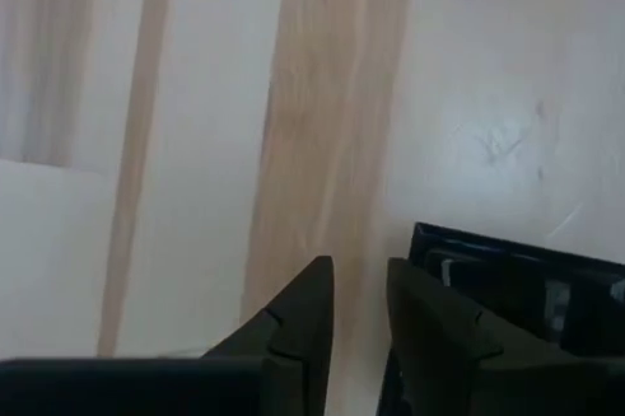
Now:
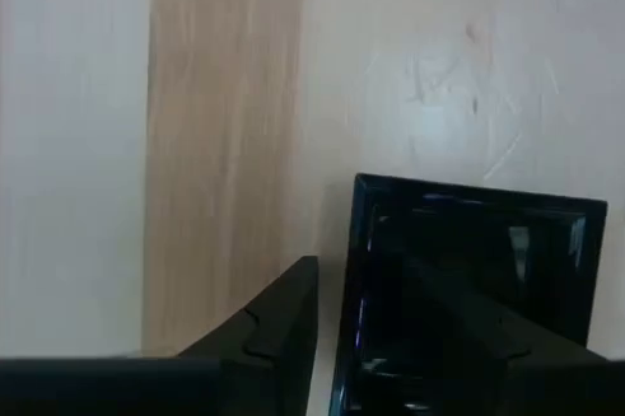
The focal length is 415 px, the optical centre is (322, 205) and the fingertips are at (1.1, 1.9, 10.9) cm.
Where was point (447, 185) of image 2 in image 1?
[497, 239]
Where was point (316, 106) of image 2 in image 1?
[399, 163]
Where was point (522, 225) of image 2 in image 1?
[565, 281]
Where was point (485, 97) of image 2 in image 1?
[550, 167]
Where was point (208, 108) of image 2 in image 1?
[310, 162]
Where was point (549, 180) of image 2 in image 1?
[607, 245]
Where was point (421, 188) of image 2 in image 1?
[474, 240]
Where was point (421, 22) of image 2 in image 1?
[497, 101]
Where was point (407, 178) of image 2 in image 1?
[462, 230]
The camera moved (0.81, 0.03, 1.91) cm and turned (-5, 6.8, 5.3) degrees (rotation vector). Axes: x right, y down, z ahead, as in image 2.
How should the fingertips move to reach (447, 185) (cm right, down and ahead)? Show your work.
In image 1: (497, 239)
Lens distortion: small
With the camera's turn undone = (497, 239) rotated by (5, -6.8, -5.3) degrees = (442, 189)
Disparity in x = 442 − 447 = -5 px, too small to triangulate
Depth by eye ≈ 9.6 cm
Right of the camera = (x − centre x) × depth / focal length = (447 − 322) × 9.6 / 415 = 2.9 cm
Down from the camera = (y − centre y) × depth / focal length = (185 − 205) × 9.6 / 415 = -0.5 cm
From the fingertips = (right, down, depth) − fingertips = (2.9, -0.5, 9.6) − (1.1, 1.9, 10.9) = (1.8, -2.4, -1.3) cm
Between the fingers? no
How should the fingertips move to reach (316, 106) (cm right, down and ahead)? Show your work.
In image 1: (399, 163)
Lens distortion: small
With the camera's turn undone = (399, 163) rotated by (5, -6.8, -5.3) degrees = (344, 122)
Disparity in x = 344 − 316 = 28 px
Pixels from centre = 344 − 322 = 22 px
Depth = (focal length × move right − pixels from centre × move ahead) / disparity = (415 × 0.81 − 22 × 1.91) / 28 = (336.15 − 42.02) / 28 = 294.13 / 28 = 10.5 cm
Right of the camera = (x − centre x) × depth / focal length = (316 − 322) × 10.5 / 415 = -0.2 cm
Down from the camera = (y − centre y) × depth / focal length = (106 − 205) × 10.5 / 415 = -2.5 cm
From the fingertips = (right, down, depth) − fingertips = (-0.2, -2.5, 10.5) − (1.1, 1.9, 10.9) = (-1.3, -4.4, -0.4) cm
Between the fingers? no
